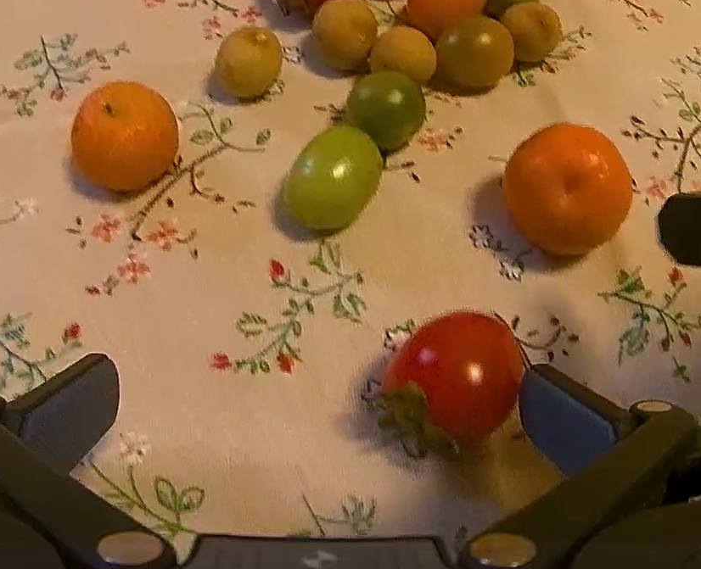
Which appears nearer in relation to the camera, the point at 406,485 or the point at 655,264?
the point at 406,485

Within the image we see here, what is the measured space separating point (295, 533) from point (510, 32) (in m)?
0.194

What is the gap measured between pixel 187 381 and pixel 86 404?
0.053m

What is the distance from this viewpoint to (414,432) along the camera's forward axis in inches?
6.16

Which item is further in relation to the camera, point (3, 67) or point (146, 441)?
point (3, 67)

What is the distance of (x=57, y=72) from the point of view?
0.733ft

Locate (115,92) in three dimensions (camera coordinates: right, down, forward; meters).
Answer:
(-0.075, -0.061, 0.186)

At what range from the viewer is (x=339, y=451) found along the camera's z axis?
0.557 ft

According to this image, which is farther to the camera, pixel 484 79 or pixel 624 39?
pixel 624 39

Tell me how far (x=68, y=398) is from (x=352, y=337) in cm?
9.0

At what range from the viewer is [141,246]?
0.194 meters

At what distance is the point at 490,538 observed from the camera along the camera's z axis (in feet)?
0.218

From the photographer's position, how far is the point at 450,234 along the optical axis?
20.5 centimetres

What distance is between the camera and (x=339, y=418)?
174 millimetres

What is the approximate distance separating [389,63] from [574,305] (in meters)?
0.106

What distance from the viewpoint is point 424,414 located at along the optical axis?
0.151m

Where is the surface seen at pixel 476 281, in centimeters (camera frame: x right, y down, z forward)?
(4.0, 0.0, 19.8)

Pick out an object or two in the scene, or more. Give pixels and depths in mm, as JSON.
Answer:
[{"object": "red tomato", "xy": [454, 376], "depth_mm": 148}, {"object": "lone small brown fruit", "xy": [247, 60], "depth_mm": 209}]
